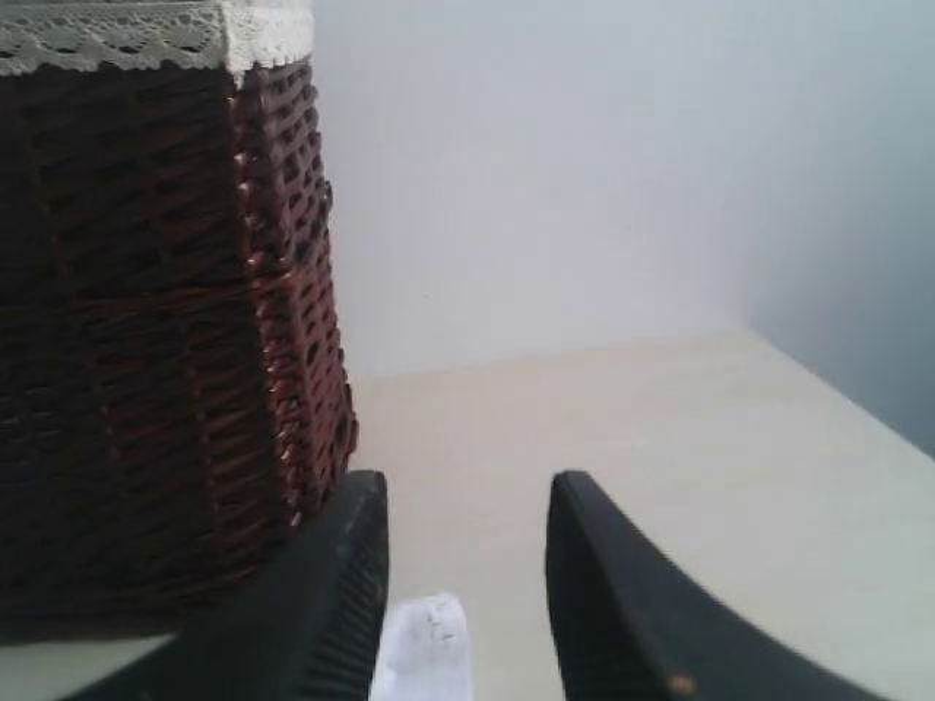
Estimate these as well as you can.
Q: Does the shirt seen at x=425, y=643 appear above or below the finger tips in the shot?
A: In the shot, the shirt seen at x=425, y=643 is below the finger tips.
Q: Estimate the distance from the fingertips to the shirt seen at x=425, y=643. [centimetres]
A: 29.6 cm, roughly.
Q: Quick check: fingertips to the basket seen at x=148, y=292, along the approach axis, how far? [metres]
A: That'd be 0.222 m.
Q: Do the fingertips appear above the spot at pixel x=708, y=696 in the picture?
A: Yes.
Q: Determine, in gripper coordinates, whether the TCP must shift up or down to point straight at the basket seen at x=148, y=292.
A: For pointing at the basket seen at x=148, y=292, the required vertical shift in the gripper frame is down.
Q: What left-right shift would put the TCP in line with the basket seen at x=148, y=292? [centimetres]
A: 14.7 cm left to line up with the basket seen at x=148, y=292.
